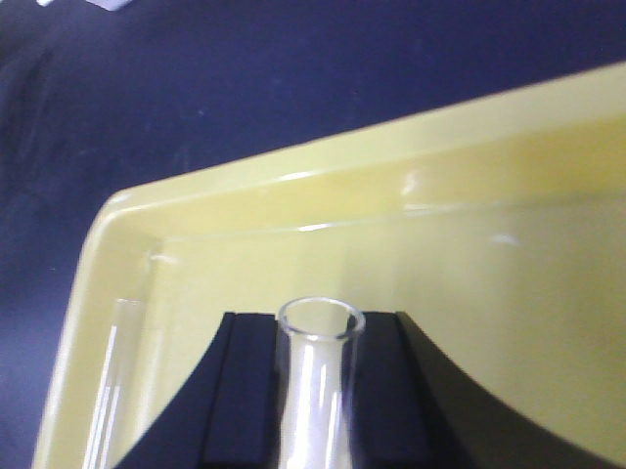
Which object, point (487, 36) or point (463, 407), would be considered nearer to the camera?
point (463, 407)

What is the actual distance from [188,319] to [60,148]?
1.035 ft

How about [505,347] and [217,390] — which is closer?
[217,390]

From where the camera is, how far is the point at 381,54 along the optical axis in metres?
0.218

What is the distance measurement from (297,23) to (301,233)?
125mm

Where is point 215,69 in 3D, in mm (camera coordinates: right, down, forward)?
(-64, -100, 316)

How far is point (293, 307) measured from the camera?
0.122 metres

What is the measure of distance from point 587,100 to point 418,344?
7.3 cm

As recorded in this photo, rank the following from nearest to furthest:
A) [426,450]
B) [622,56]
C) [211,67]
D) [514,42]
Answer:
[426,450] < [622,56] < [514,42] < [211,67]

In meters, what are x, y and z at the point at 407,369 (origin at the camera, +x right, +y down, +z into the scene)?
(0.019, 0.030, 0.098)

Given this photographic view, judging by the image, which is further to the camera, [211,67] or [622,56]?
[211,67]

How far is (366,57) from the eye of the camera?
0.224 m

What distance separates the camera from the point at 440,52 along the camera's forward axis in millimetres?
196

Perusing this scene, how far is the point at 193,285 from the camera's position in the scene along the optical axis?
0.879 feet

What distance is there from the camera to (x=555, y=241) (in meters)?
0.146

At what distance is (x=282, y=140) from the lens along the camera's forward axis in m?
0.249

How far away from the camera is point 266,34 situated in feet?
0.940

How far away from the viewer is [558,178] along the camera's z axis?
137 mm

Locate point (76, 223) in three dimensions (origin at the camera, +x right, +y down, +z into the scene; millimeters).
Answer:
(-199, 1, 409)

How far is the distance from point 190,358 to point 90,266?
0.254 feet

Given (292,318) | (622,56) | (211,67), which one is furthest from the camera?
(211,67)

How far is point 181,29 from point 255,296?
237 millimetres

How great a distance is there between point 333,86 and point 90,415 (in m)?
0.213
